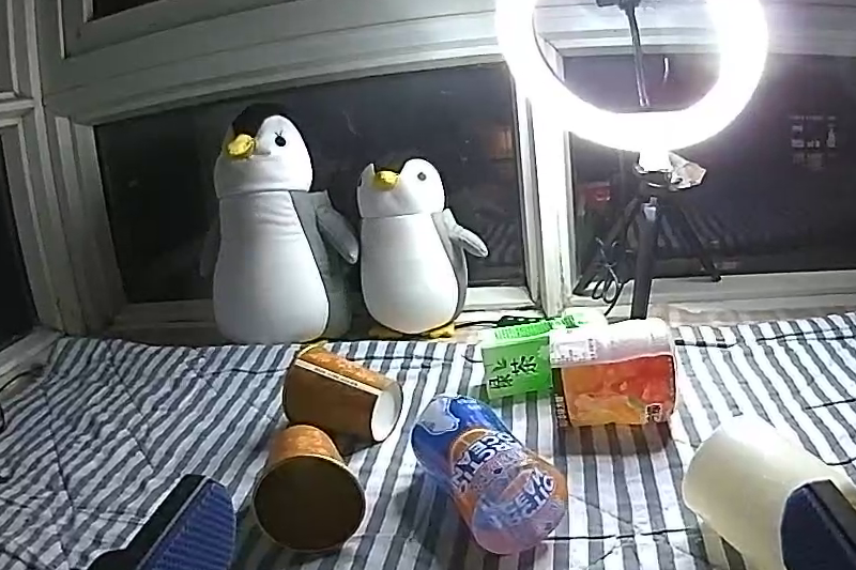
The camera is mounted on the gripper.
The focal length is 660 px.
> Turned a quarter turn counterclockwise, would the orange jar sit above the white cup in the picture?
no
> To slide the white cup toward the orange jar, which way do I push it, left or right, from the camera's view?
left
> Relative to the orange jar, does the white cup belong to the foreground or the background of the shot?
the foreground
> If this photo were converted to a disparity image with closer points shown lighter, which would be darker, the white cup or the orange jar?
the orange jar
